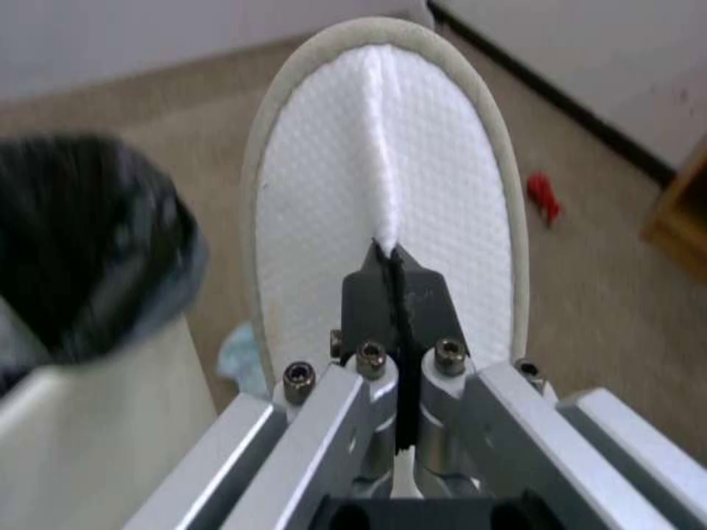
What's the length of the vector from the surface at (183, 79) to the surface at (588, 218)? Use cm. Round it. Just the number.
116
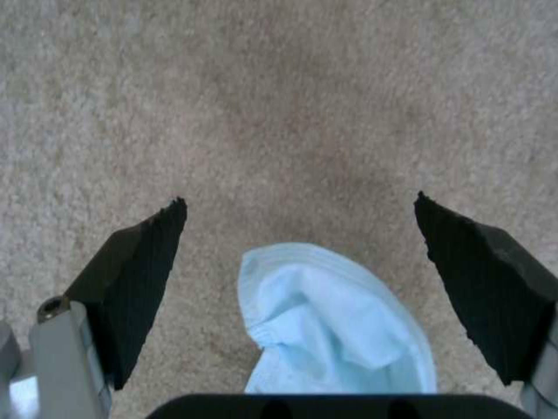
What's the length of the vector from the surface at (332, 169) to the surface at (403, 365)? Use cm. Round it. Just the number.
8
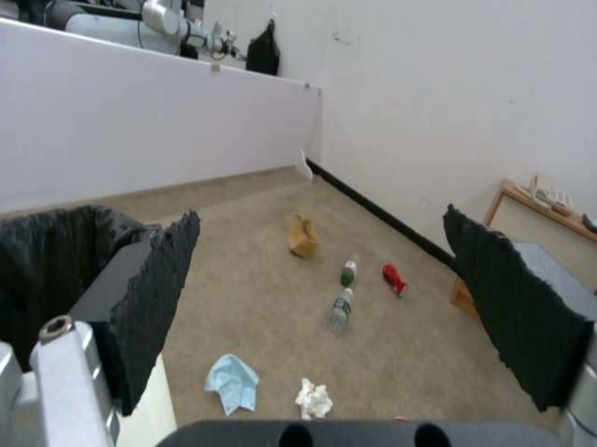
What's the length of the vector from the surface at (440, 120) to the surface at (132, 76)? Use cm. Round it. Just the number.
143
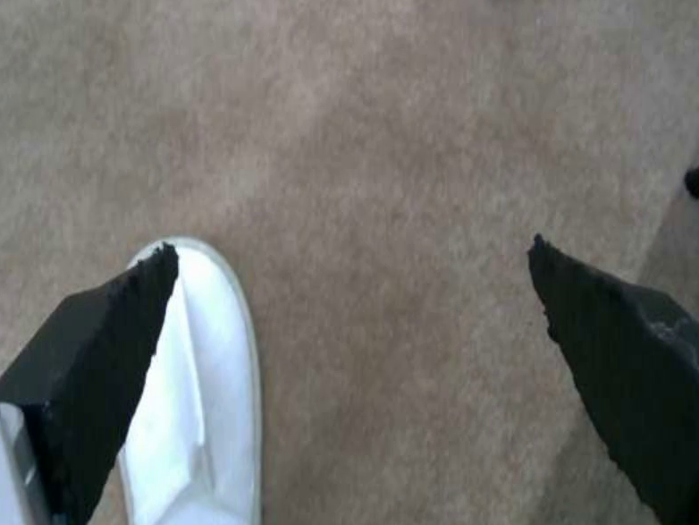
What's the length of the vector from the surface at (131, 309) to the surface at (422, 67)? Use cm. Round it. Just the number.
42
